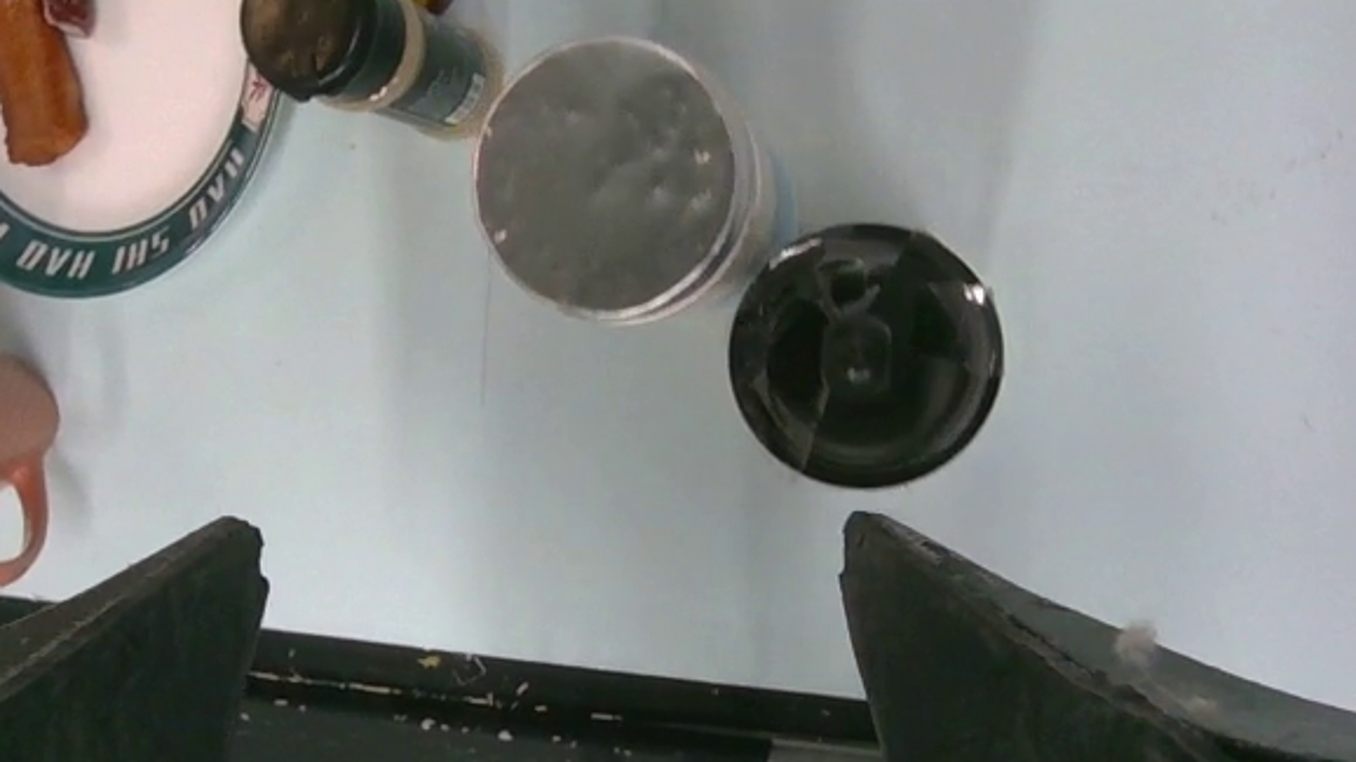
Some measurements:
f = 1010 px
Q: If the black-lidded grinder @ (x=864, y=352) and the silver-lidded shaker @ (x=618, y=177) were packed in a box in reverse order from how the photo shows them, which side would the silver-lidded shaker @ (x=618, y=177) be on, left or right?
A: Right
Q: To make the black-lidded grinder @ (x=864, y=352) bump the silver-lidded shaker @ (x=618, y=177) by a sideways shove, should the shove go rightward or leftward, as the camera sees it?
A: Leftward
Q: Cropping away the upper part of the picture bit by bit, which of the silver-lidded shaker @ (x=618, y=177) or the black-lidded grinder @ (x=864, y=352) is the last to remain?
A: The black-lidded grinder
